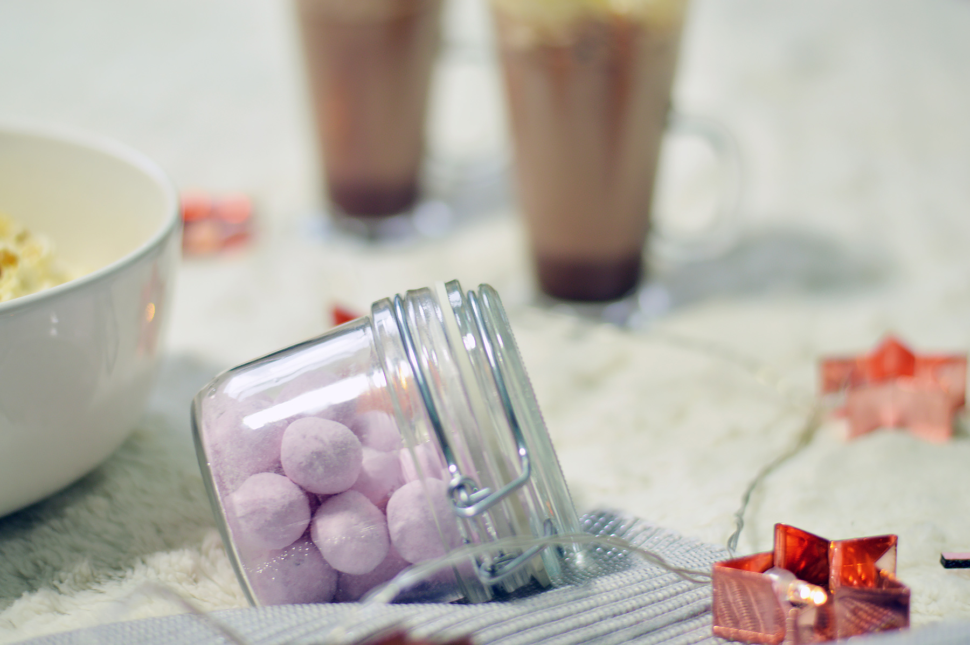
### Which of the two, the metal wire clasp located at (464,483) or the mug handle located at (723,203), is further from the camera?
the mug handle

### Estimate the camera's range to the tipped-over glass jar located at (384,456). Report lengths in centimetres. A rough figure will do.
approx. 36 cm

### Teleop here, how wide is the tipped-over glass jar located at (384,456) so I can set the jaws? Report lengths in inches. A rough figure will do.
approx. 4 in

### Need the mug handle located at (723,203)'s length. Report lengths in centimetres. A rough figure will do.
approx. 7 cm

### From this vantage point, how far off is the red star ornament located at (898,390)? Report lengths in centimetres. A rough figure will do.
approx. 47 cm

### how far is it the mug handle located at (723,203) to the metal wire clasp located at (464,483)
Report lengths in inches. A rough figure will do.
approx. 11 in

